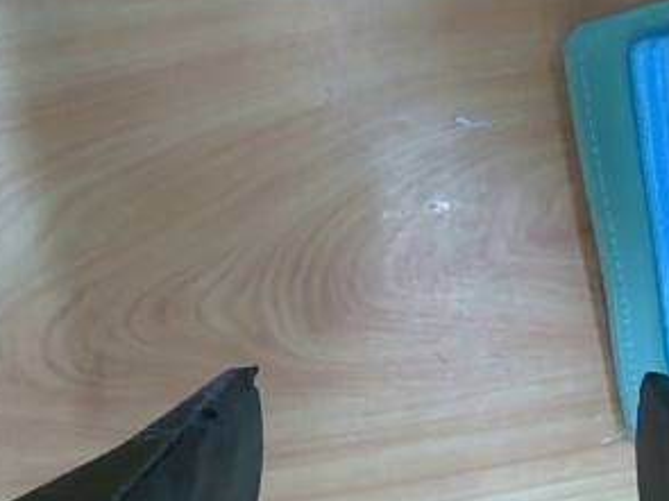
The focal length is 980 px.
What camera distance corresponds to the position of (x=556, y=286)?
219mm

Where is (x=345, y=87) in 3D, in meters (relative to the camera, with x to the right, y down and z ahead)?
(0.003, -0.033, 0.198)

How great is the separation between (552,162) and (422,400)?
60 mm

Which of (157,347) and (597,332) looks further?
(597,332)

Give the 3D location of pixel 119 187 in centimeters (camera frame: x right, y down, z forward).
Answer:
(-4.1, -1.2, 19.4)

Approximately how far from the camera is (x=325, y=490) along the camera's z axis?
0.720 ft

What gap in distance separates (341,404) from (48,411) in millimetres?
59

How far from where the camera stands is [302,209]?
20.3cm

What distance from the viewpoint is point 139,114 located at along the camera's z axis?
0.630 ft

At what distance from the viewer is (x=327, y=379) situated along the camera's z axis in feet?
0.698

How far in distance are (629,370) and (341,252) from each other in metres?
0.075

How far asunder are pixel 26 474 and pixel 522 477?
0.110m

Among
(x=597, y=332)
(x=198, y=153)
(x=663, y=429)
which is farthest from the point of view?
(x=597, y=332)

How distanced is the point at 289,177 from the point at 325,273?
0.071 feet

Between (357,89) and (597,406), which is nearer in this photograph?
(357,89)

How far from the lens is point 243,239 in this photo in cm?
20.2

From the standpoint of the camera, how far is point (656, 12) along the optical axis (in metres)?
0.206

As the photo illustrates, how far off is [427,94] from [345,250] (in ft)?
0.120

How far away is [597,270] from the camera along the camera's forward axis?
0.220 m

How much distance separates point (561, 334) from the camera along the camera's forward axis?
0.729 ft

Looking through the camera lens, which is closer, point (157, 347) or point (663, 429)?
point (663, 429)

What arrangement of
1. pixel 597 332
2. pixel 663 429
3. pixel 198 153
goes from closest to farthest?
pixel 663 429 < pixel 198 153 < pixel 597 332

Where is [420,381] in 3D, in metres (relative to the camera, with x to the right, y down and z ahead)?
(0.020, 0.029, 0.218)
